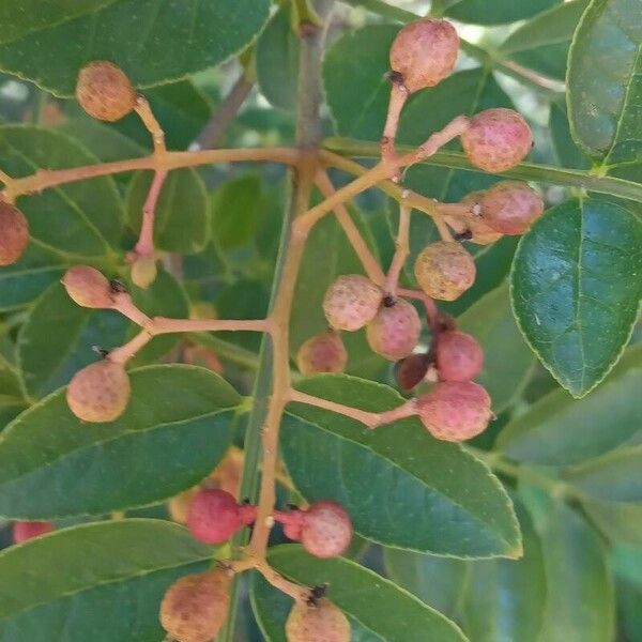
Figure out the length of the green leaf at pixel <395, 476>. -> About 2.0 centimeters.
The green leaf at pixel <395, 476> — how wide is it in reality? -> It measures about 0.9 centimeters.
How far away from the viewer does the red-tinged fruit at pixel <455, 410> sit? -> I'd say 11.0 centimeters.
